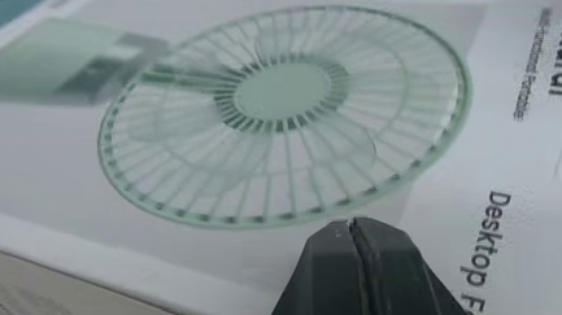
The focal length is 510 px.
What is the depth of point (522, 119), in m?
0.131
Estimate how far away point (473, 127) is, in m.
0.131
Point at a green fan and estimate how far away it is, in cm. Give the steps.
Position in the image: (287, 116)
Endpoints: (101, 153), (467, 80)
Apparent size = sqrt((467 - 101)^2 + (153 - 80)^2) = 373 px
Real size: about 10.7 cm
Distance = focal length * real size / apparent size = 510 * 10.7 / 373 = 14.6 cm
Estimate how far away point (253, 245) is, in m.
0.112
